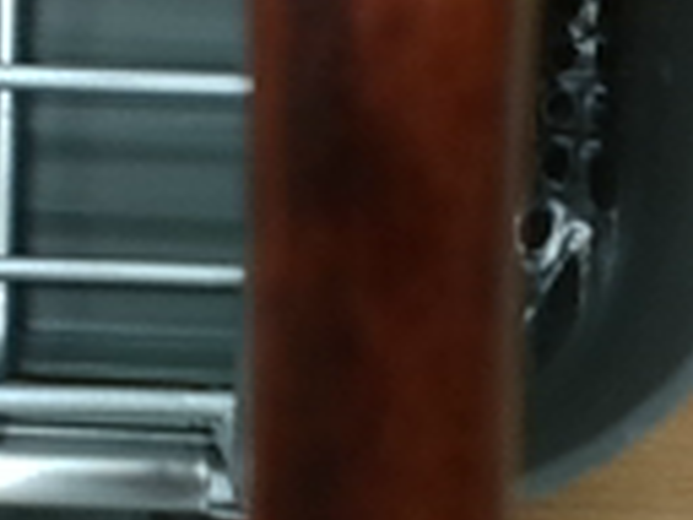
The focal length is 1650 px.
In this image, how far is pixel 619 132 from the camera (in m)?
0.212

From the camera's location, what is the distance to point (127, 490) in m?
0.191

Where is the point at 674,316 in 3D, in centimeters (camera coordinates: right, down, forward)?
(3.4, 0.6, 17.3)

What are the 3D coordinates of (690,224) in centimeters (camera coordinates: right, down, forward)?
(3.7, -0.4, 18.1)

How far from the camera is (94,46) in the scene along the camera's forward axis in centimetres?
27.2

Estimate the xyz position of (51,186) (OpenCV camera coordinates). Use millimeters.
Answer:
(-49, -12, 272)

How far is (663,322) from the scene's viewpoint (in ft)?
0.572

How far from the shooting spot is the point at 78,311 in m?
0.271

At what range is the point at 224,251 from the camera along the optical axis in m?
0.276

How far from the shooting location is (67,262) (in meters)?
0.259

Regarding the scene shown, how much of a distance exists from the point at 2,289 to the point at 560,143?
9.0 cm

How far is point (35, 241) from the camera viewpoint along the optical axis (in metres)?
0.272

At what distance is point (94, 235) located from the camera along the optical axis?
10.77 inches
